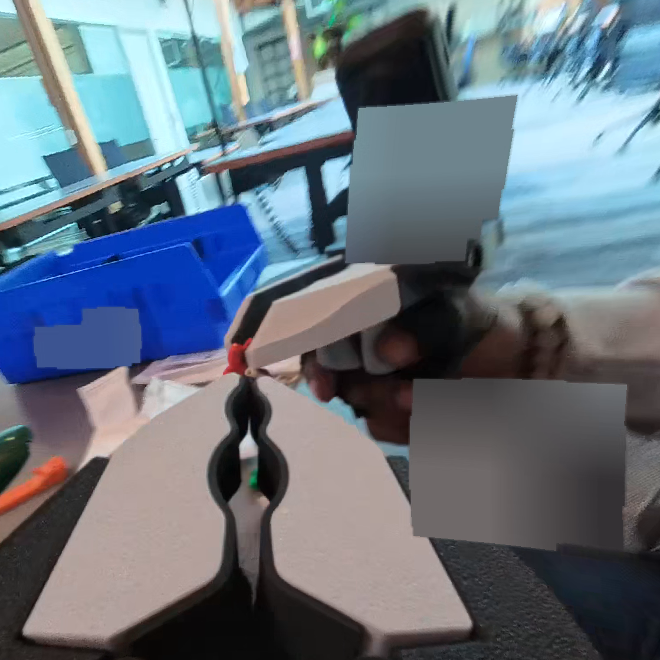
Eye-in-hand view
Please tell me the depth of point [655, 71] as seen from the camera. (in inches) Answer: About 148.7 inches
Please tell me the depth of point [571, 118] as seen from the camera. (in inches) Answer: About 219.4 inches
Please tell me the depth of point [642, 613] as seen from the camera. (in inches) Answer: About 11.2 inches
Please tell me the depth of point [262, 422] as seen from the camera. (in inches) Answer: About 4.2 inches
